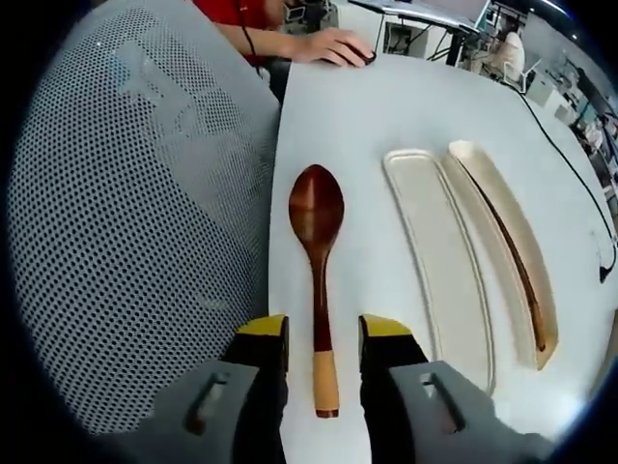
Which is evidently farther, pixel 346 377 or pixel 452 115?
pixel 452 115

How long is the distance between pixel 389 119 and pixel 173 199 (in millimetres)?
221

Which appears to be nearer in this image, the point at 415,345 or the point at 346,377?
the point at 415,345

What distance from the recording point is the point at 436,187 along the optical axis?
6.24 inches

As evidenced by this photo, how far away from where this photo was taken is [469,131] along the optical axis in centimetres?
18.9

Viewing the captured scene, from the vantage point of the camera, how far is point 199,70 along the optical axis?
0.114 m

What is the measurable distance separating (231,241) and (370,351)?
0.404 feet

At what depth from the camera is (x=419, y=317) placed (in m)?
0.119

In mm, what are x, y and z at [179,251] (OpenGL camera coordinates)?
(-89, -17, -107)

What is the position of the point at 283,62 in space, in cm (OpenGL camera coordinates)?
(-7.1, 31.9, -30.1)

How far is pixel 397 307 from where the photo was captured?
123 mm

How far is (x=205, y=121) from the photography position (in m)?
0.131

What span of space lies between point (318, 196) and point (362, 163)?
0.057 metres

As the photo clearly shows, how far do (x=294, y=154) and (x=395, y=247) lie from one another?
0.124m

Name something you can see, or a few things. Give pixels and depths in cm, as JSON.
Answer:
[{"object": "empty tray", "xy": [439, 251], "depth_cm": 13.6}, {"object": "dark red wooden spoon", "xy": [317, 217], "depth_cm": 14.5}]

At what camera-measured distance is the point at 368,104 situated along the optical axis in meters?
0.213

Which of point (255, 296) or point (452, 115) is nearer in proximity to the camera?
point (255, 296)

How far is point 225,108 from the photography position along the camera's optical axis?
0.491 ft
